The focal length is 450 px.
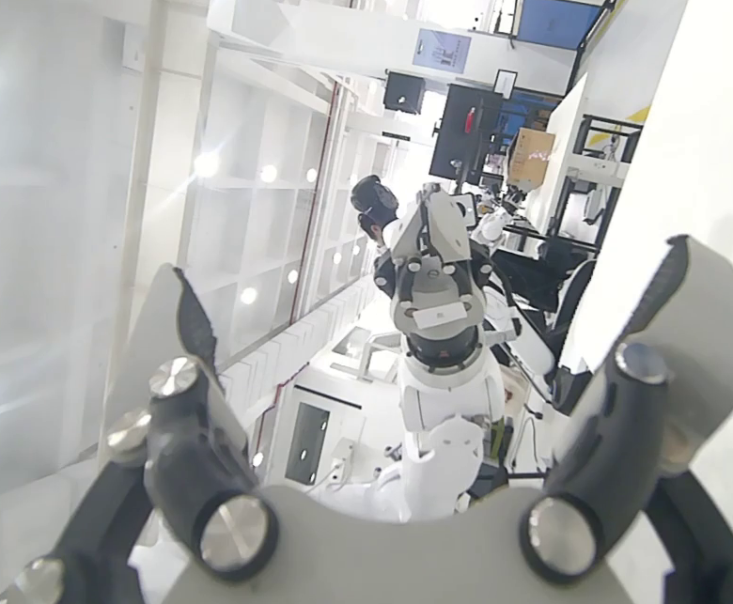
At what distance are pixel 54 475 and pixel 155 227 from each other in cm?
292.0

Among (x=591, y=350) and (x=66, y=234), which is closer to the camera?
(x=591, y=350)

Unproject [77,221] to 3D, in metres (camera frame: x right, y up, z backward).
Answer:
(-2.817, 0.858, -4.448)

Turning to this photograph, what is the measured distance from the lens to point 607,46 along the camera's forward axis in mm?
3401

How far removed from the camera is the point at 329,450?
651.6cm

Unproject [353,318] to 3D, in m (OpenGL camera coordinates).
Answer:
(-0.090, -0.198, -7.302)

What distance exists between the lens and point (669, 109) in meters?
0.458

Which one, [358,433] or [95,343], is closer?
[95,343]

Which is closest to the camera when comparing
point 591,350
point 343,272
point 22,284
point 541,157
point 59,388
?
point 591,350

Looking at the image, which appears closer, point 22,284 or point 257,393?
point 22,284

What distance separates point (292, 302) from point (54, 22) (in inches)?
176.03

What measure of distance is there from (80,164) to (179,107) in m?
1.139

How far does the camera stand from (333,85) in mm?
6404

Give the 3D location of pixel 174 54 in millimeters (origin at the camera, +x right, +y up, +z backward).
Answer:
(-2049, 2733, -4505)

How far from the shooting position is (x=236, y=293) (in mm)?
6045

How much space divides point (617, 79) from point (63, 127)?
4.817 metres

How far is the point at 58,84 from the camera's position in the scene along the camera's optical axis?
3.762 metres

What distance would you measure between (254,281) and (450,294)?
6.176m

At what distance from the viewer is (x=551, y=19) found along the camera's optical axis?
3.964 metres

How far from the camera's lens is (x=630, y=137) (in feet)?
6.988

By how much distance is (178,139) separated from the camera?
4684 mm

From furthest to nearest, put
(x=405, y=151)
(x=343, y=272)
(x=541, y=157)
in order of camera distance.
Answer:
(x=343, y=272) → (x=405, y=151) → (x=541, y=157)

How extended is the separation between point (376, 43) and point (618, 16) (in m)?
2.674
